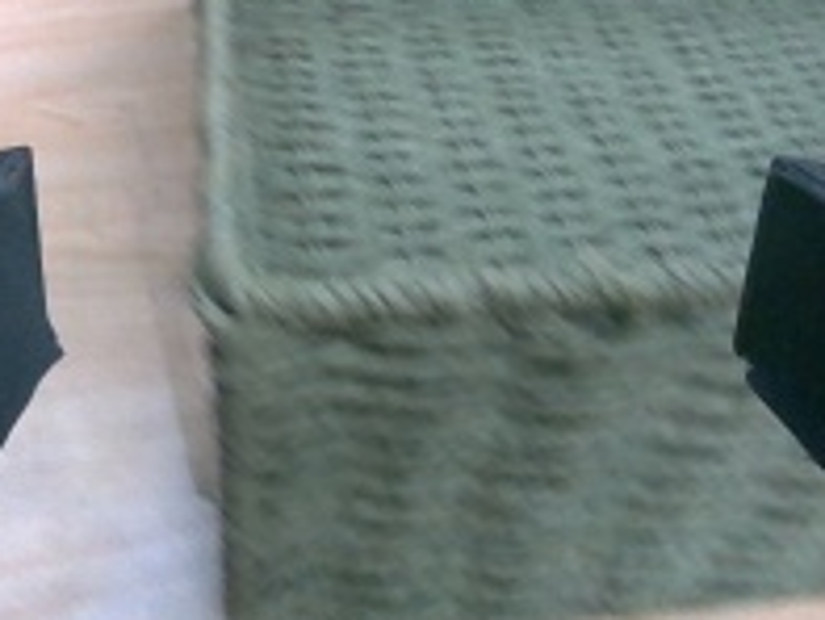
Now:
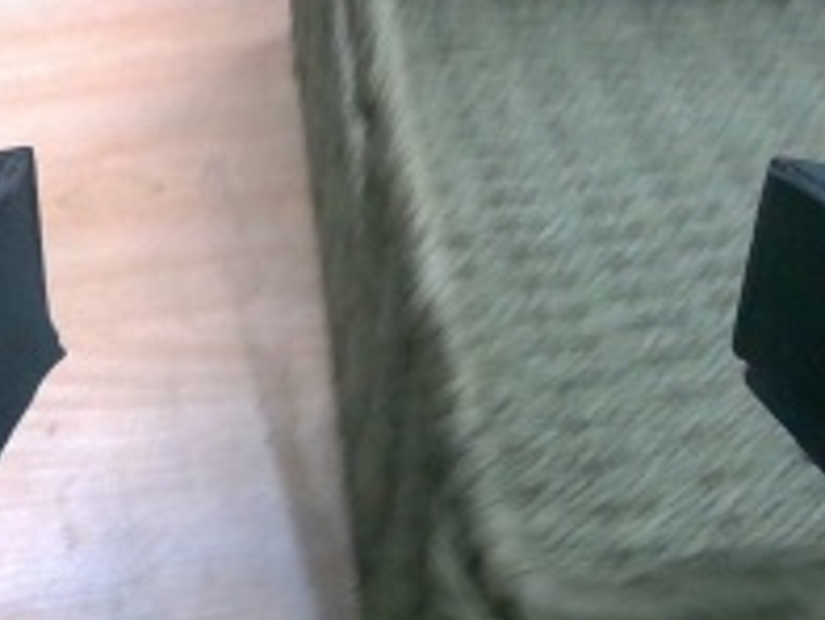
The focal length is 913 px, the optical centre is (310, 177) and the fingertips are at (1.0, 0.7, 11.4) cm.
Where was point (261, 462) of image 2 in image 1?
[153, 344]
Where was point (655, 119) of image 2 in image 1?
[521, 72]
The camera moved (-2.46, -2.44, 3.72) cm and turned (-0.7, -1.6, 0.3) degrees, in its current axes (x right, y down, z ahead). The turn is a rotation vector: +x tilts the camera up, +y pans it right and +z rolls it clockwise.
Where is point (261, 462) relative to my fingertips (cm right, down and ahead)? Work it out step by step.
In image 1: (153, 344)
Lens distortion: small
Corrected for the turn = (153, 344) rotated by (0.7, 1.6, -0.3) degrees = (180, 333)
Disparity in y = 333 - 462 = -129 px
Pixels from centre = 333 - 177 = 156 px
Depth = (focal length × move down - pixels from centre × move ahead) / disparity = (913 × (-2.44) - 156 × 3.72) / (-129) = (-2227.72 - 580.32) / (-129) = -2808.04 / (-129) = 21.8 cm
Right of the camera = (x - centre x) × depth / focal length = (261 - 310) × 21.8 / 913 = -1.2 cm
Down from the camera = (y - centre y) × depth / focal length = (462 - 177) × 21.8 / 913 = 6.8 cm
Offset = (right, down, depth) - fingertips = (-1.2, 6.8, 21.8) - (1.0, 0.7, 11.4) = (-2.2, 6.1, 10.4) cm
Would the fingertips close on that exact spot? no
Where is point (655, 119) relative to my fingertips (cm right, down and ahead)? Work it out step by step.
In image 1: (521, 72)
Lens distortion: small
Corrected for the turn = (521, 72) rotated by (0.7, 1.6, -0.3) degrees = (548, 59)
Disparity in x = 548 - 655 = -107 px
Pixels from centre = 548 - 310 = 238 px
Depth = (focal length × move right - pixels from centre × move ahead) / disparity = (913 × (-2.46) - 238 × 3.72) / (-107) = (-2245.98 - 885.36) / (-107) = -3131.34 / (-107) = 29.3 cm
Right of the camera = (x - centre x) × depth / focal length = (655 - 310) × 29.3 / 913 = 11.1 cm
Down from the camera = (y - centre y) × depth / focal length = (119 - 177) × 29.3 / 913 = -1.9 cm
Offset = (right, down, depth) - fingertips = (11.1, -1.9, 29.3) - (1.0, 0.7, 11.4) = (10.1, -2.6, 17.9) cm
Would the fingertips close on that exact spot? no
